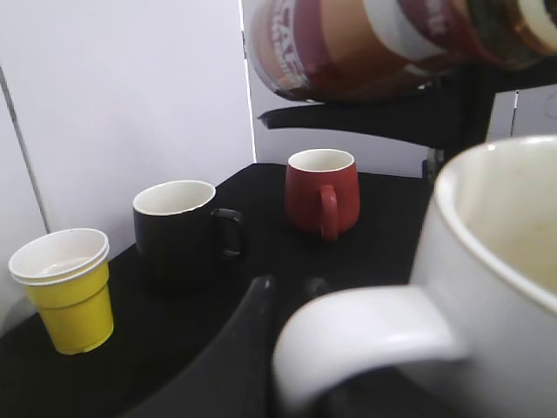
Width across the rounded terracotta mug at pixel (x=322, y=199), please. I need it in inches. Answer in JSON.
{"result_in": 3.4}
please estimate depth for the rounded terracotta mug at pixel (x=322, y=199)
I need it in inches. Answer in JSON.
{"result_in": 18.1}
